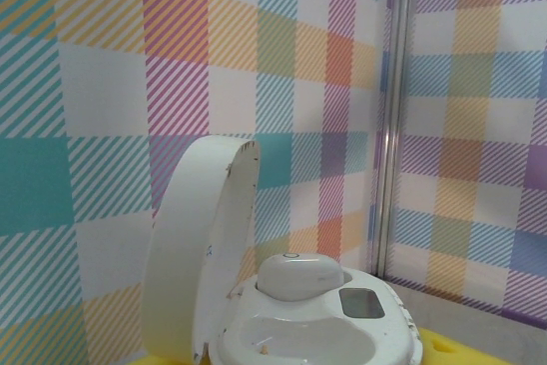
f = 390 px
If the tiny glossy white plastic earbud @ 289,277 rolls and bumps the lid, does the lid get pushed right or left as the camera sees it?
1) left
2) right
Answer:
1) left
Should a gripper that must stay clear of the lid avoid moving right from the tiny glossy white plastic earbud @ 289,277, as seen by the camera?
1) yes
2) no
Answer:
2) no
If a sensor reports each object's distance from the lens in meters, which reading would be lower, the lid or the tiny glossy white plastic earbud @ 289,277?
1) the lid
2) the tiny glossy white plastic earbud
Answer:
1) the lid
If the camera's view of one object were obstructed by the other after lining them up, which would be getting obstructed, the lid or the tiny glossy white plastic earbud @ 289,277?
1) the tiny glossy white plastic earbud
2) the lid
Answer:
1) the tiny glossy white plastic earbud
